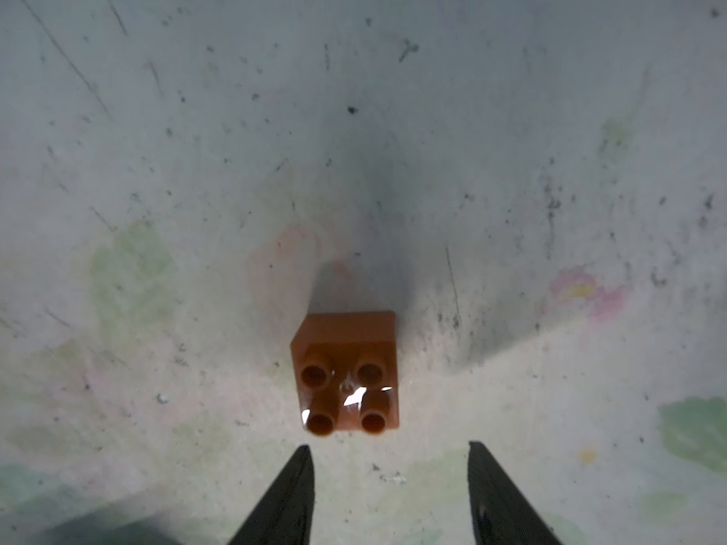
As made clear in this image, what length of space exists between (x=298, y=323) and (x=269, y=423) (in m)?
0.04

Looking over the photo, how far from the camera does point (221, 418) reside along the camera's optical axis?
12.6cm

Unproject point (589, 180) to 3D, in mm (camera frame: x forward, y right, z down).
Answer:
(88, 67, -26)

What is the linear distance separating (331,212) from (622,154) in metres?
0.09

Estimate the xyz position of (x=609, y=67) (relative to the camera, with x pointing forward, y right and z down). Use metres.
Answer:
(0.079, 0.066, -0.051)

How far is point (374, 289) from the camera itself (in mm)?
104

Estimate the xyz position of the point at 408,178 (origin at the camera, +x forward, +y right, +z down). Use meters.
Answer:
(0.092, 0.014, -0.026)

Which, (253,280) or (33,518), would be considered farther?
(33,518)

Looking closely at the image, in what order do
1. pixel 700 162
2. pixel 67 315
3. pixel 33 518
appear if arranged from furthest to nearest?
pixel 33 518 → pixel 67 315 → pixel 700 162

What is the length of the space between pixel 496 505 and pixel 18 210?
0.16 meters

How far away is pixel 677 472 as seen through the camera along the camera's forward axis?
117 millimetres

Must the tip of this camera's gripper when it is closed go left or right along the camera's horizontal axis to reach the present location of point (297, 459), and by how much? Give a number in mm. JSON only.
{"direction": "left", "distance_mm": 25}

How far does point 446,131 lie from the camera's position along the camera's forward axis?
88 millimetres

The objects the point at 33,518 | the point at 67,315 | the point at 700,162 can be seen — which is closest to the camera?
the point at 700,162

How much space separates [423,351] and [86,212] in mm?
119

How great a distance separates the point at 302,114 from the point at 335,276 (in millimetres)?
46

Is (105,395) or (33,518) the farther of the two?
(33,518)

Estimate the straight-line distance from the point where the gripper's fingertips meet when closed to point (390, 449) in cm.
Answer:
3.4

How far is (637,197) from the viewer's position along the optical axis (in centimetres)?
8.8

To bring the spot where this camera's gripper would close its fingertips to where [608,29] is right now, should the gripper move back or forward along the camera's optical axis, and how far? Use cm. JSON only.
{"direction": "back", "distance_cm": 1.7}

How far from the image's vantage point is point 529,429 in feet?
0.38

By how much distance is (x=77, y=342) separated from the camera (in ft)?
0.40

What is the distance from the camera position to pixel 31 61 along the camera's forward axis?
0.09m

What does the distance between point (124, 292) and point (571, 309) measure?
15.5 centimetres

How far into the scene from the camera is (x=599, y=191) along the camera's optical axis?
0.290ft

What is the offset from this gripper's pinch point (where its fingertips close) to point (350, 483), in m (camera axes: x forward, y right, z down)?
(0.038, -0.012, 0.033)

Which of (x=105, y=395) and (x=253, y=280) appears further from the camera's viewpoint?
(x=105, y=395)
